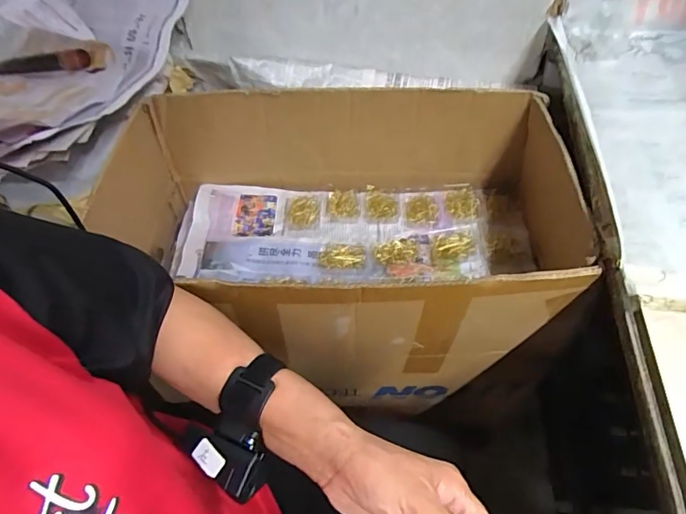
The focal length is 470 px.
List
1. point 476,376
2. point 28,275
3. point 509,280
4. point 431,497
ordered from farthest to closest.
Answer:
point 476,376, point 509,280, point 431,497, point 28,275

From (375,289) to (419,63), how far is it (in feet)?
1.643

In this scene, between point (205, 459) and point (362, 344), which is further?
point (362, 344)

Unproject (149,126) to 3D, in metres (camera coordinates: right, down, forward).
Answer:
(-0.293, -0.197, 0.706)

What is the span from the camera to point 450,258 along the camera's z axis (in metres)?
0.708

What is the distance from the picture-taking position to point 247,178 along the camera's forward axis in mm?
819

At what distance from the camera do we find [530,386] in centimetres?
70.4

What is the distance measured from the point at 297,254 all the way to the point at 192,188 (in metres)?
0.256

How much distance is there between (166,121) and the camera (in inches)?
28.48

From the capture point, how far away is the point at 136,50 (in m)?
0.674

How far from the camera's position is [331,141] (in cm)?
75.0

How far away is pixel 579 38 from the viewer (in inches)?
27.74

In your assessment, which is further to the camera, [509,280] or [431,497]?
[509,280]

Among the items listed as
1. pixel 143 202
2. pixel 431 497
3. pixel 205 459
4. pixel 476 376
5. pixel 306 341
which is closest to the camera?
pixel 431 497

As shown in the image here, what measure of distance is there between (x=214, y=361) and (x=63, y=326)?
0.114 metres

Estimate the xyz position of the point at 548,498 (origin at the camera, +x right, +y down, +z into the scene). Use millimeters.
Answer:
(444, 522, 1012)

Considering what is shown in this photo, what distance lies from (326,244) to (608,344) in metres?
0.924

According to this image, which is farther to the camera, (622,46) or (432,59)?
(432,59)

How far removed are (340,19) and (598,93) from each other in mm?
414

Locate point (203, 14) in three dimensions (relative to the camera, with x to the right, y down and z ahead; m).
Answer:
(-0.235, -0.410, 0.790)

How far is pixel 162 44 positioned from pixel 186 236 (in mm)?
285

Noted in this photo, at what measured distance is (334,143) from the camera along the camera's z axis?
0.752 meters

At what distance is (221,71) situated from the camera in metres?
0.793
